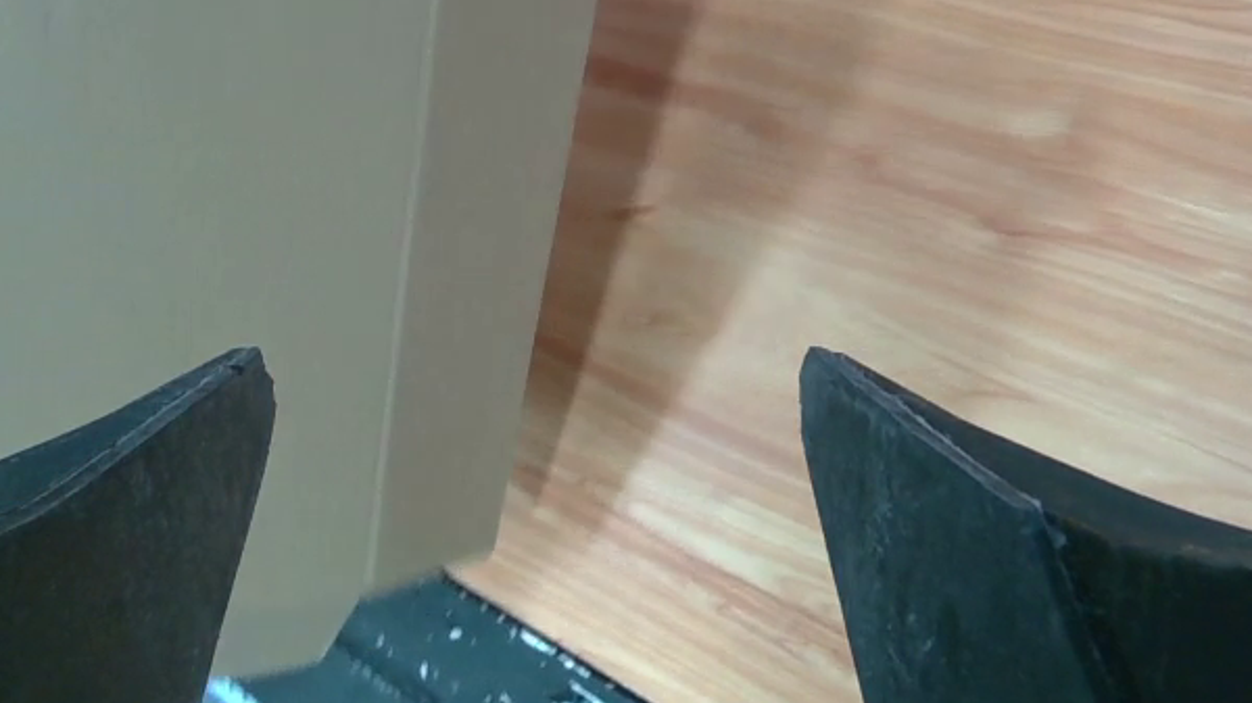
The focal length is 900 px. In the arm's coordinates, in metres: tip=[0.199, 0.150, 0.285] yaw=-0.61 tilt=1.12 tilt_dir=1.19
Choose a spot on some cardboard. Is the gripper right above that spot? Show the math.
Cardboard: pixel (122, 63)
Spot straight below the gripper: (793, 412)
Gap right in the image ≈ -0.121 m
Gap up in the image ≈ 0.084 m
Image right, in the arm's axes = (cos(yaw), sin(yaw)) = (cos(-0.61), sin(-0.61)) = (0.820, -0.573)
Image up, in the arm's axes = (-sin(yaw), cos(yaw)) = (0.573, 0.820)
Move = gap right · image right + gap up · image up = -0.121 · (0.820, -0.573) + 0.084 · (0.573, 0.820) = (-0.051, 0.138) m
New position = tip + move = (0.199, 0.150) + (-0.051, 0.138) = (0.148, 0.288) m
Distance to move = √((-0.051)² + 0.138²) = 0.147 m
Lined up (within 0.02 m)? 0.147 ≥ 0.02, so no
